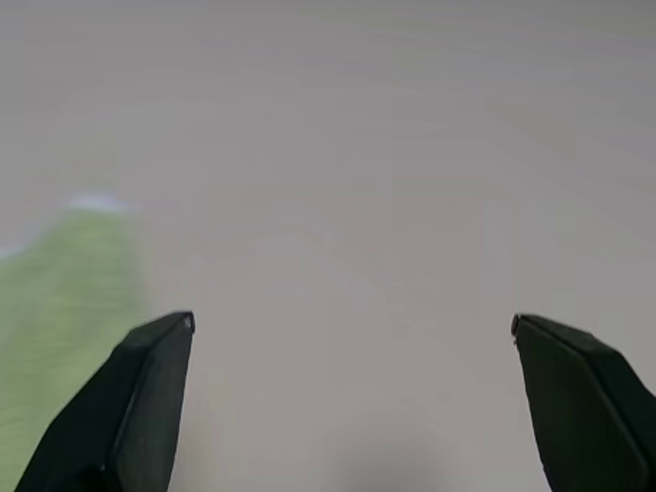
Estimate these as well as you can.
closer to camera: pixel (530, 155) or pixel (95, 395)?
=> Pixel (95, 395), it seems.
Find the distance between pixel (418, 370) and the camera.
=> Somewhere near 9.1in.
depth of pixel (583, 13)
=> It's roughly 29.8in from the lens.
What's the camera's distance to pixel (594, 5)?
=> I'd say 31.6in.
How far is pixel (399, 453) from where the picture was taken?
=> About 7.8in.
